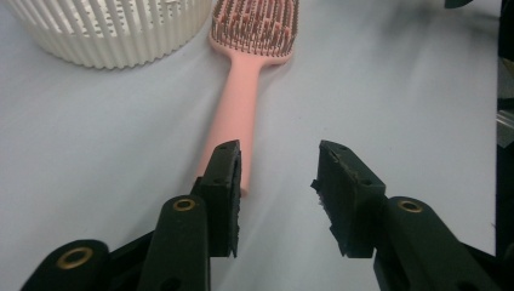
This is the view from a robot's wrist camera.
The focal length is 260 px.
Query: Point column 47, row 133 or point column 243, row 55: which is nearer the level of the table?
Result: Point column 47, row 133 is lower.
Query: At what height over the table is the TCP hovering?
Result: I'd estimate 58 mm.
